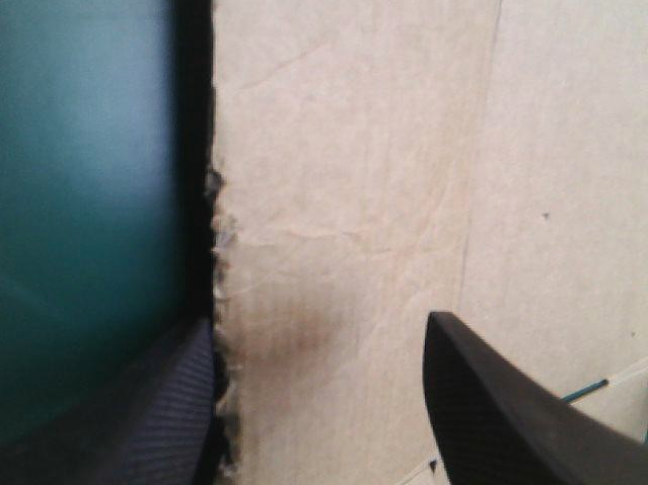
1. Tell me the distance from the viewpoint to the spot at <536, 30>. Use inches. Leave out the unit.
6.5
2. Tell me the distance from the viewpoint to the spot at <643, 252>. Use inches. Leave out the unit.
9.6
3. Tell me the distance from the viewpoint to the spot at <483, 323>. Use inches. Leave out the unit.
7.7
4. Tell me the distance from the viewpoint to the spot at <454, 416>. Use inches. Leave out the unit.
3.9
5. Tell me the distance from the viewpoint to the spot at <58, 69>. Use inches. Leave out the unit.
3.8
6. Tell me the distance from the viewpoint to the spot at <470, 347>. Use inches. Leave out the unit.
3.9
